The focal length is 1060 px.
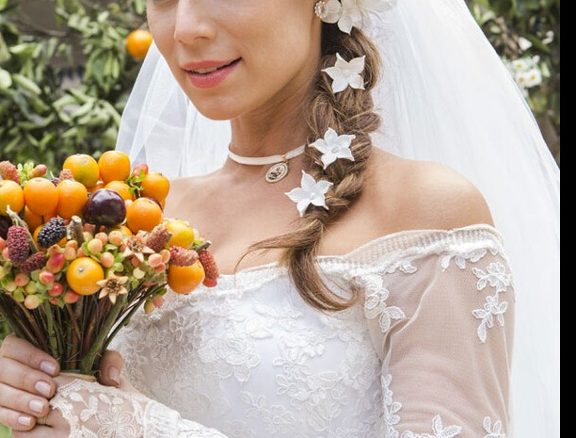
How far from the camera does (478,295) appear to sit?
143 cm

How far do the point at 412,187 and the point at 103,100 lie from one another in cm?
197

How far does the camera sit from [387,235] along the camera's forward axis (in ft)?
4.91

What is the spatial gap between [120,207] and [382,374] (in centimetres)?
45

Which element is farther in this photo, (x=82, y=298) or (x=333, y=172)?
(x=333, y=172)

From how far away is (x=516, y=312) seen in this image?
179cm

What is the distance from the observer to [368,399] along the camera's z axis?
5.00 feet

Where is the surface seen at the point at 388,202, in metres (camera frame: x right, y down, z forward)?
(0.14, -0.02, 1.53)

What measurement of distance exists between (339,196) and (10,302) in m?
0.50

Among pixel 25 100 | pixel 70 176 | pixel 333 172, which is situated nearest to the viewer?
pixel 70 176

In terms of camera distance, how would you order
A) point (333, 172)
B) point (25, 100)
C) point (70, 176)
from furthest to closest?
point (25, 100), point (333, 172), point (70, 176)

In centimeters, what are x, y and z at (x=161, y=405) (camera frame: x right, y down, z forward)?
(-17, 25, 141)

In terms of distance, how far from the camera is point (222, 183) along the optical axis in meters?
1.78

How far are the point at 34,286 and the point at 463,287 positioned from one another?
567mm

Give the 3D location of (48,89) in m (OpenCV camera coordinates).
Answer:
(-0.77, -0.42, 3.38)

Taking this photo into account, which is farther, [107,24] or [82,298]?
[107,24]

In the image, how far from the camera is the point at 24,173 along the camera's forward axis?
1.37 meters

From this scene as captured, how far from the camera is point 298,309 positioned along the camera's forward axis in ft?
4.94

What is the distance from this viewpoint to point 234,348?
59.2 inches

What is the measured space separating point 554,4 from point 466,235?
1830 mm

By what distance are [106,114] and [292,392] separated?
6.33 feet

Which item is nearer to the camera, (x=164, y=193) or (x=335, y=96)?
(x=164, y=193)

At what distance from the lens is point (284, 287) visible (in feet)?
5.00
